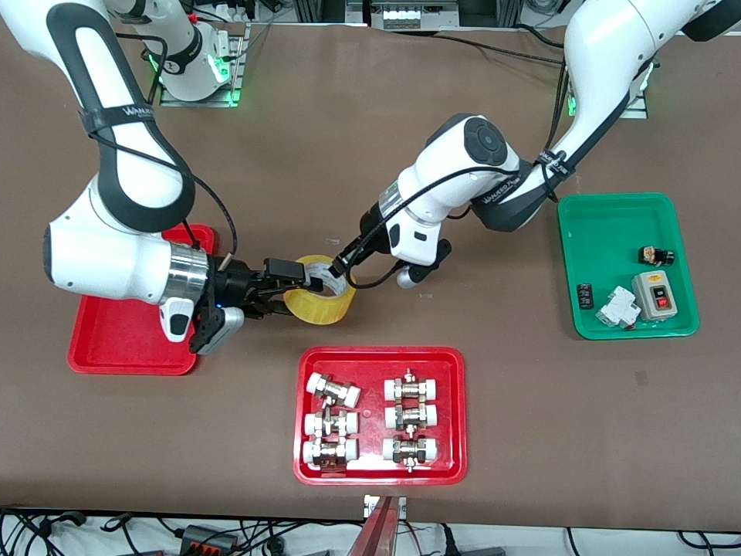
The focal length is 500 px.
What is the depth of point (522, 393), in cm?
103.7
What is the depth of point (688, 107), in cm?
126.1
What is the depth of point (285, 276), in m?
0.71
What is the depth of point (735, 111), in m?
1.26
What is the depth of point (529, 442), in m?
1.01
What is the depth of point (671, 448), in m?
1.00
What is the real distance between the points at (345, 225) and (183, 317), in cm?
53.7
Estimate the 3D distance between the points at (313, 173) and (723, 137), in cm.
100.4
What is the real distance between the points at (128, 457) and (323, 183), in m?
0.71
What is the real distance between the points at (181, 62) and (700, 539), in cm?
146.9
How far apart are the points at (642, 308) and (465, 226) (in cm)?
41.6
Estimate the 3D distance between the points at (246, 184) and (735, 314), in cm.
113.9
